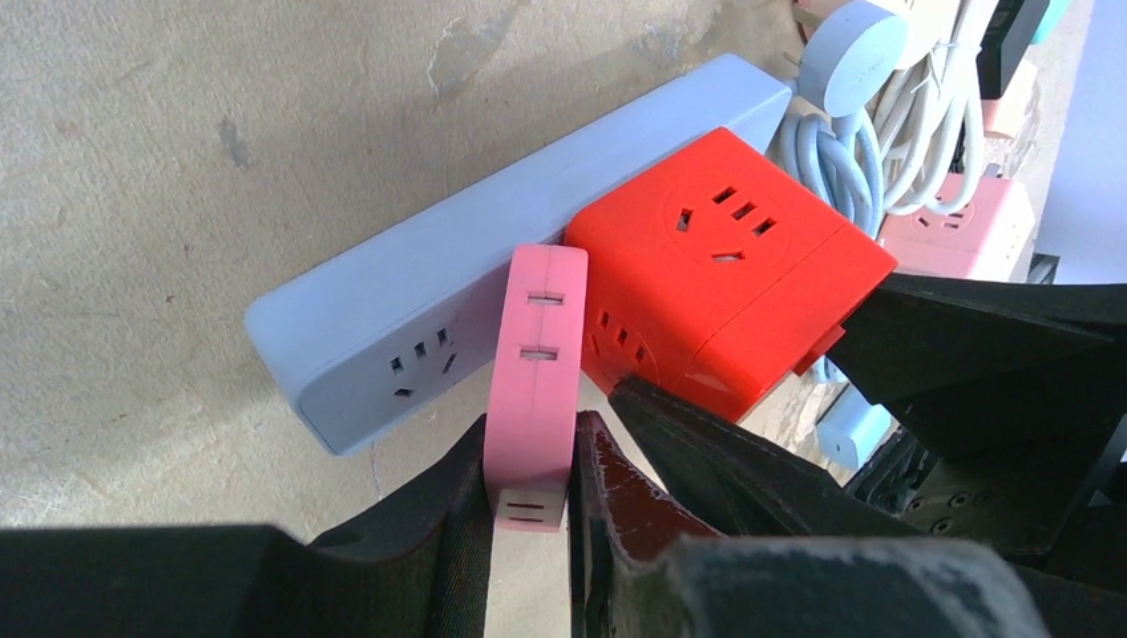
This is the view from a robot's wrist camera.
Which half of the photo, right or left, would you crop off to keep the red cube socket at (734,271)? Answer: Left
If the pale blue power strip at (408,291) and the red cube socket at (734,271) traded places, would the pale blue power strip at (408,291) then be on the right or left of the red cube socket at (734,271) in the photo? Answer: Right
Which of the pink plug adapter at (533,392) or the red cube socket at (734,271) survives longer if the picture is cropped upward from its bottom? Answer: The red cube socket
